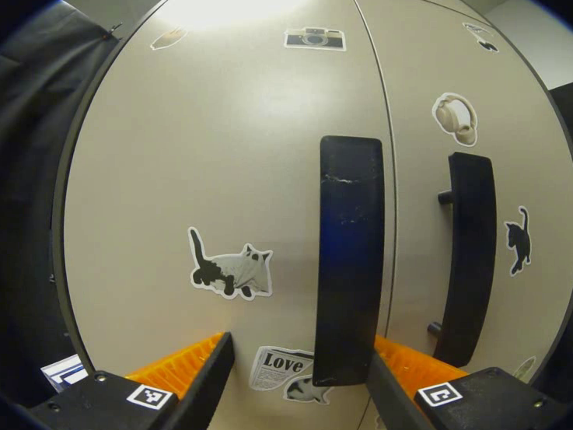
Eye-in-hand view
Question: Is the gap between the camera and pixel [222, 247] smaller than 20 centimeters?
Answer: yes

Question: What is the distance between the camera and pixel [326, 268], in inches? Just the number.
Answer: 3.7

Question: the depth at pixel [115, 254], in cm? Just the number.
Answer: 13.8

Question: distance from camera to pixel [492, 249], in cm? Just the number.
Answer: 9.3

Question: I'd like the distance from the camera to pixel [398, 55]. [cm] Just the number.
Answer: 14.5

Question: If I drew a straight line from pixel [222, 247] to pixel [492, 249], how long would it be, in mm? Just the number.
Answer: 147

